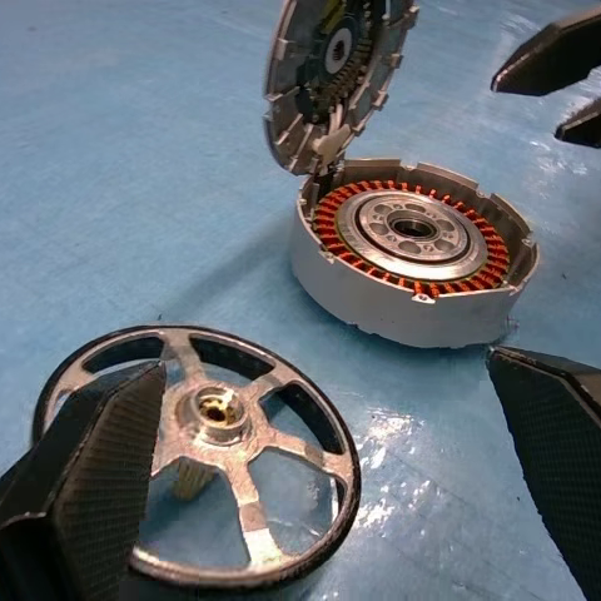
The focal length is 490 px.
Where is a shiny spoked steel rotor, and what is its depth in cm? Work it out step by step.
Pixel: (217, 428)
Edge pixels: (116, 333), (300, 575)
Size in pixels = √((300 - 116)² + (575 - 333)²) = 304 px
True size ≈ 8.2 cm
Distance from the camera = focal length × true size / size in pixels = 490 × 8.2 / 304 = 13.2 cm
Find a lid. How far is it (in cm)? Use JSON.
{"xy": [333, 61], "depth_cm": 17.9}
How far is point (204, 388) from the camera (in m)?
0.13
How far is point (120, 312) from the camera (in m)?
0.18
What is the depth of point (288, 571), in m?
0.11
